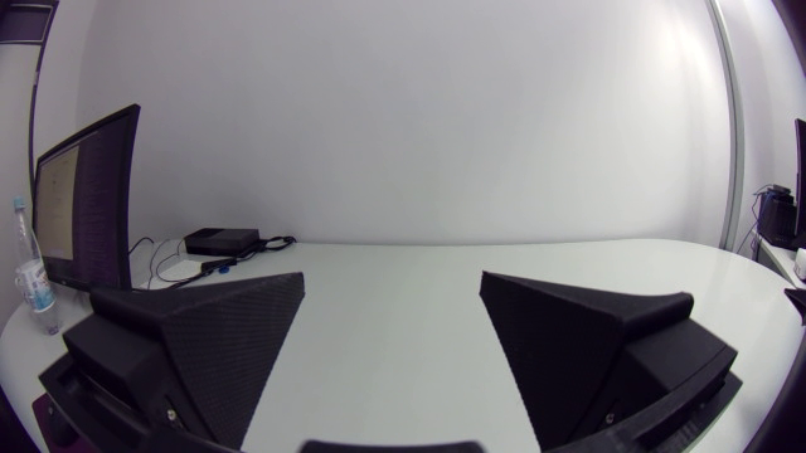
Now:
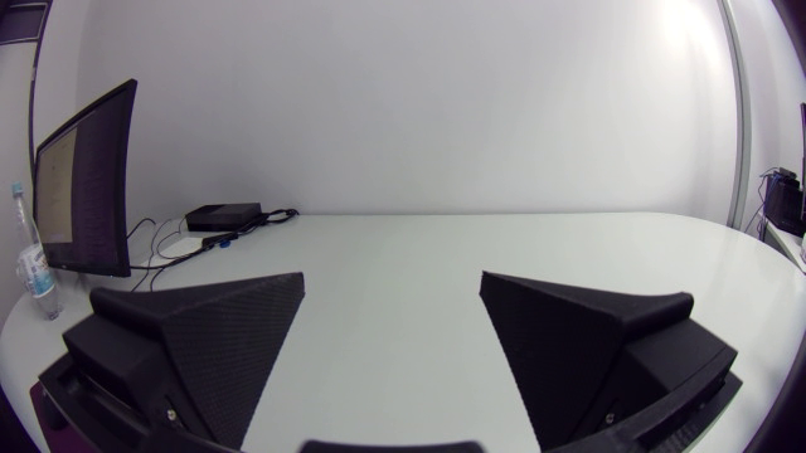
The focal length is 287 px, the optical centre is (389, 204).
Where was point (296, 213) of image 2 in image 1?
[294, 240]
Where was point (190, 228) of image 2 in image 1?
[189, 250]
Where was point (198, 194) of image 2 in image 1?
[196, 218]
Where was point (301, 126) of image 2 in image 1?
[301, 154]
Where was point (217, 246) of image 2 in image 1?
[216, 271]
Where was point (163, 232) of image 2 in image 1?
[162, 252]
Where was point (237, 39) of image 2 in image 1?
[238, 63]
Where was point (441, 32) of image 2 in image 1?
[440, 61]
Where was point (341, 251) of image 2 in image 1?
[340, 281]
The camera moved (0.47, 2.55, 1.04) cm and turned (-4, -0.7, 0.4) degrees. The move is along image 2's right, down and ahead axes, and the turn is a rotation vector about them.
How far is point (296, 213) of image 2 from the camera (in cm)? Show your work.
Same point in image 1: (294, 240)
Lens distortion: small
Without the rotation = (294, 240) rotated by (4, 0.7, -0.4) degrees = (299, 220)
Parallax in y = 220 − 213 = 7 px, too small to triangulate
Estimated depth ≈ 85.7 cm
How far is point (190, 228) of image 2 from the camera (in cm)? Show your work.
Same point in image 1: (189, 250)
Lens distortion: too large to triangulate
Estimated depth ≈ 74.7 cm
